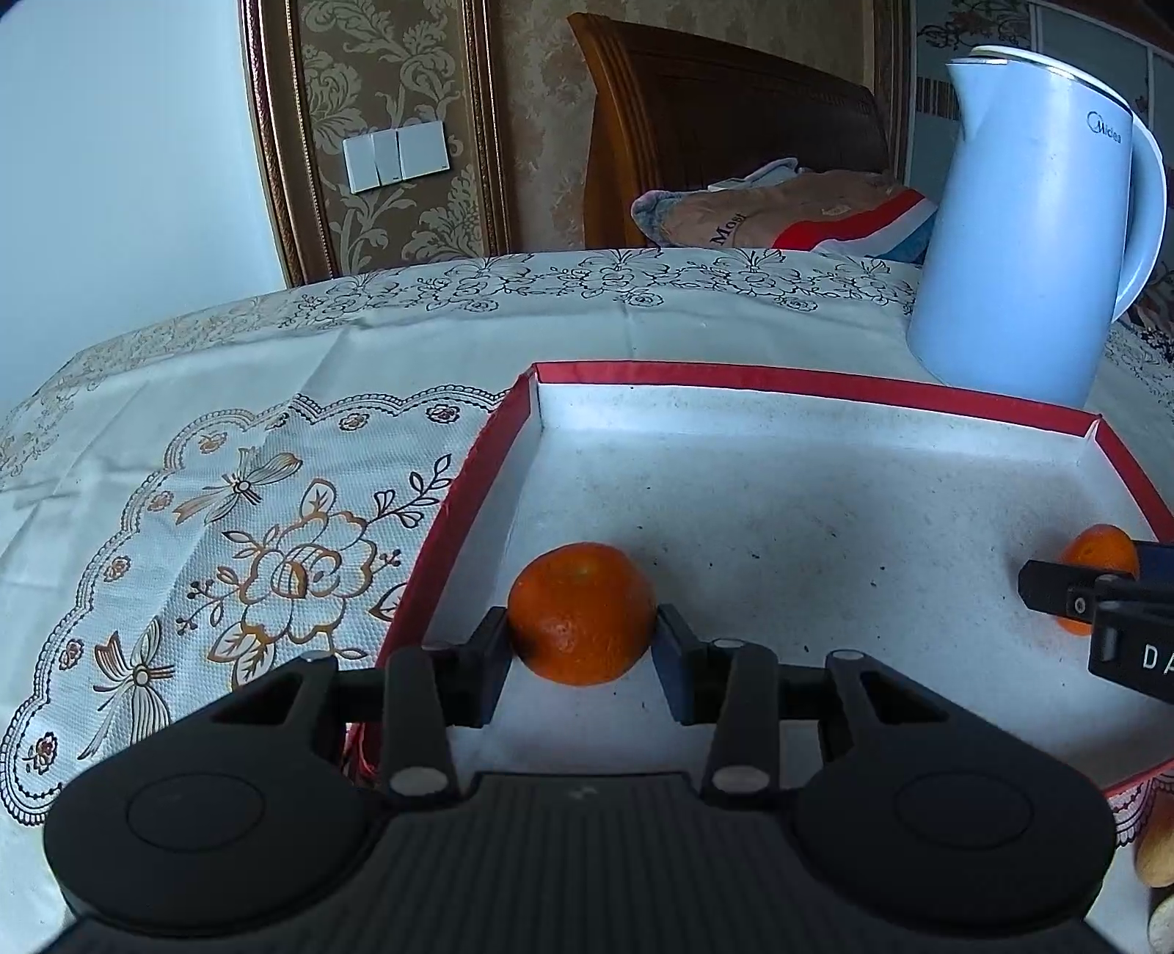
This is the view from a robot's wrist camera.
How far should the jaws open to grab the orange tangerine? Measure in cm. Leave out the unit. 3.9
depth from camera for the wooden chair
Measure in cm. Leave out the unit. 100.2
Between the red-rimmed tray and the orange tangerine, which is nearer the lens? orange tangerine
